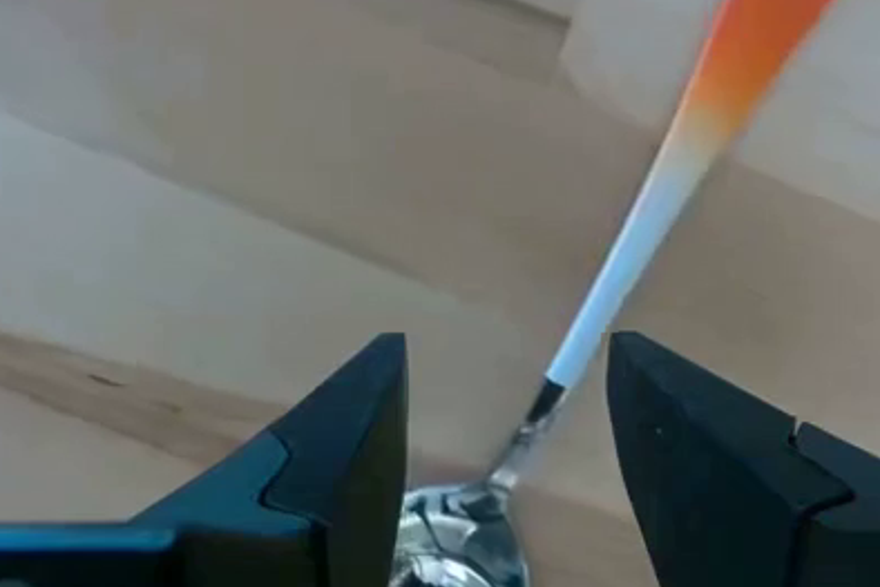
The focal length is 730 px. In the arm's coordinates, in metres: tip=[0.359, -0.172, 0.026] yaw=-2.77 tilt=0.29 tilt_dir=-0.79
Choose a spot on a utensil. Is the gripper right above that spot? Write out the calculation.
Utensil: pixel (622, 271)
Going straight down, the gripper lands at: (526, 328)
Error right in the picture ~ 0.018 m
Error up in the picture ~ 0.011 m
Picture right, in the arm's axes = (cos(yaw), sin(yaw)) = (cos(-2.77), sin(-2.77)) = (-0.932, -0.363)
Picture up, in the arm's axes = (-sin(yaw), cos(yaw)) = (0.363, -0.932)
Move = error right * picture right + error up * picture up = 0.018 * (-0.932, -0.363) + 0.011 * (0.363, -0.932) = (-0.013, -0.017) m
Goal = tip + move = (0.359, -0.172) + (-0.013, -0.017) = (0.346, -0.189) m
Length of the move = sqrt((-0.013)**2 + (-0.017)**2) = 0.021 m
Lined up (within 0.02 m)? 0.021 >= 0.02, so no
